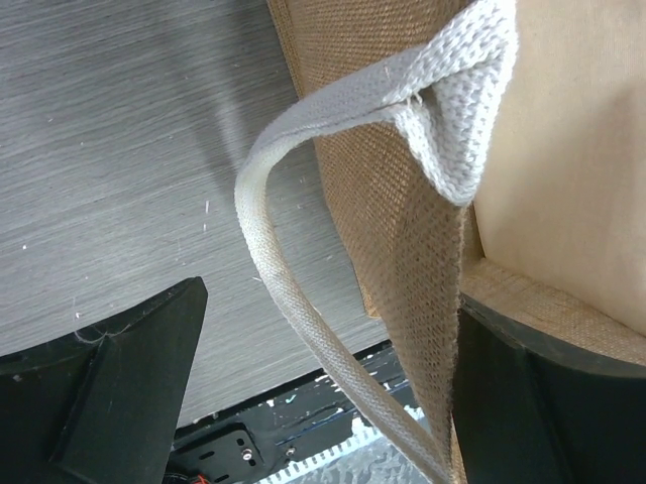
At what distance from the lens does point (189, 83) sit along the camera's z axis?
0.274 m

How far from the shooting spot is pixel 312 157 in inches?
12.70

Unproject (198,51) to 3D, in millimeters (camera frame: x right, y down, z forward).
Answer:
(-86, -132, 269)

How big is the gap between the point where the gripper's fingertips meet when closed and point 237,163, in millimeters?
186

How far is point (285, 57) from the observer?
0.284 meters

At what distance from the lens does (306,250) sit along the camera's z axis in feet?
1.154

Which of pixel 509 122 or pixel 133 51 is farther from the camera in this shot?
pixel 509 122

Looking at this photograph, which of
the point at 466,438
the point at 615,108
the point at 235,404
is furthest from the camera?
the point at 235,404

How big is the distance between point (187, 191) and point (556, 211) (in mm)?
279

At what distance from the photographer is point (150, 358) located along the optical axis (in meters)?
0.104

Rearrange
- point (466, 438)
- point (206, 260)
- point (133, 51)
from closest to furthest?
point (466, 438)
point (133, 51)
point (206, 260)

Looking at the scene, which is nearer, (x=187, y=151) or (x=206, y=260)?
(x=187, y=151)

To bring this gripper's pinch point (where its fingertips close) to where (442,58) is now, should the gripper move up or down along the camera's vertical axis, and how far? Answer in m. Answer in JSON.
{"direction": "up", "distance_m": 0.047}

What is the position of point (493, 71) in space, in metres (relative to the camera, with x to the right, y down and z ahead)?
(0.027, -0.028, 0.063)

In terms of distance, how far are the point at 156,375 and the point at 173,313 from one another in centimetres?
1.9

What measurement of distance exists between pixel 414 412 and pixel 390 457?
7.8 cm

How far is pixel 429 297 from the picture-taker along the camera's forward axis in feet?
0.324

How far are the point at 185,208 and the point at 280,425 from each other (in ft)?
0.843

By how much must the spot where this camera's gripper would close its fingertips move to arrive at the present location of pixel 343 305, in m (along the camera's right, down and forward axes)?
(0.022, 0.043, 0.237)

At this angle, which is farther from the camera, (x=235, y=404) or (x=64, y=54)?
(x=235, y=404)

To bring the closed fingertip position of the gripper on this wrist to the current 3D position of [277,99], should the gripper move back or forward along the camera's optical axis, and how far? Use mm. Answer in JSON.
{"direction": "forward", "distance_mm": 146}

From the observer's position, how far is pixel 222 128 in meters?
0.292

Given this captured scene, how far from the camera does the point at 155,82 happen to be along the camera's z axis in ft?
0.880

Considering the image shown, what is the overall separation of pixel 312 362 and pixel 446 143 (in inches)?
14.13

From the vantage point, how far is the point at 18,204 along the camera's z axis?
27.2 cm

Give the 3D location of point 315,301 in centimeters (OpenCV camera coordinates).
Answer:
(-0.7, 5.5, 37.5)
